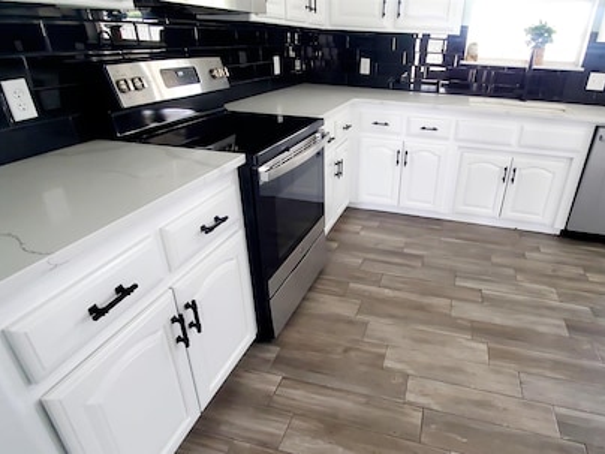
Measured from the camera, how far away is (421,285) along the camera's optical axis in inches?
85.6

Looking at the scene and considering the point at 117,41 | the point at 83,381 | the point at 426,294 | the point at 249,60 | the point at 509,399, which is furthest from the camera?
the point at 249,60

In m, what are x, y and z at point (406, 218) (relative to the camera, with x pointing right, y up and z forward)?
(0.86, 0.07, 3.01)

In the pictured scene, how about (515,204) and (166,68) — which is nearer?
(166,68)

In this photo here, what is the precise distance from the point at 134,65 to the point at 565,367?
223 centimetres

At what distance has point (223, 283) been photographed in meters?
1.45

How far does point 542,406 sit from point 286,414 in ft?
3.33

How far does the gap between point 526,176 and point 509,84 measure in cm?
81

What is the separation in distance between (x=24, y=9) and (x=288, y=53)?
199 centimetres

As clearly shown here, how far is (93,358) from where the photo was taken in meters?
0.99

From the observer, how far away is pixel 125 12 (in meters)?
1.70

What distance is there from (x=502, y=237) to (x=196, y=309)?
226 cm

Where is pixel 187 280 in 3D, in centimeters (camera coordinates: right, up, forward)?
(-34, -17, 127)

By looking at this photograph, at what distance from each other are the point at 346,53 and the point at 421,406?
2.82m

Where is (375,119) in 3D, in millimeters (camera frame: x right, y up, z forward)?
(559, 806, 2820)

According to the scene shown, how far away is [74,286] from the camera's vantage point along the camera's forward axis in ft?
3.01

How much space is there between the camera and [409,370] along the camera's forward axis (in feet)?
5.33

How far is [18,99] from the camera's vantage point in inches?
54.9

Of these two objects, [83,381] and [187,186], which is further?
[187,186]

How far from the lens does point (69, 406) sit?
3.07ft

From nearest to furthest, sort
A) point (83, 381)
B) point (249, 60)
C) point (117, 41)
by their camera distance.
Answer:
point (83, 381)
point (117, 41)
point (249, 60)

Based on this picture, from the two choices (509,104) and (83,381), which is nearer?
(83,381)

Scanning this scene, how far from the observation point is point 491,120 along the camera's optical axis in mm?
2480
